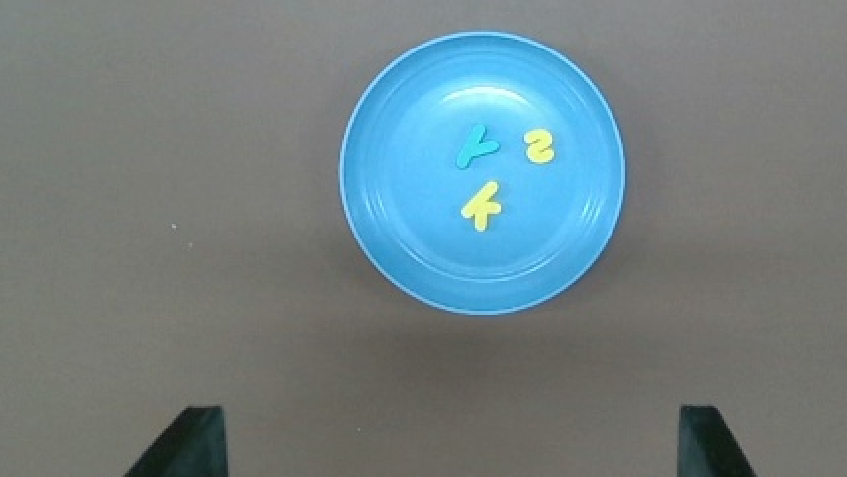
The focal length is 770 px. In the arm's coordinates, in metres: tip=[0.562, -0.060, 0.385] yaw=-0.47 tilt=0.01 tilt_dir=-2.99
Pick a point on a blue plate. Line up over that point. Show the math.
Blue plate: pixel (481, 169)
Going straight down, the gripper lands at: (494, 170)
Offset right in the picture ≈ -0.009 m
Offset up in the picture ≈ 0.001 m
Picture right, in the arm's axes = (cos(yaw), sin(yaw)) = (cos(-0.47), sin(-0.47)) = (0.892, -0.453)
Picture up, in the arm's axes = (-sin(yaw), cos(yaw)) = (0.453, 0.892)
Move = offset right × picture right + offset up × picture up = -0.009 × (0.892, -0.453) + 0.001 × (0.453, 0.892) = (-0.008, 0.005) m
Goal = tip + move = (0.562, -0.060) + (-0.008, 0.005) = (0.554, -0.055) m
Length of the move = √((-0.008)² + 0.005²) = 0.009 m
Lined up to begin with (within 0.02 m)? 0.009 < 0.02, so yes
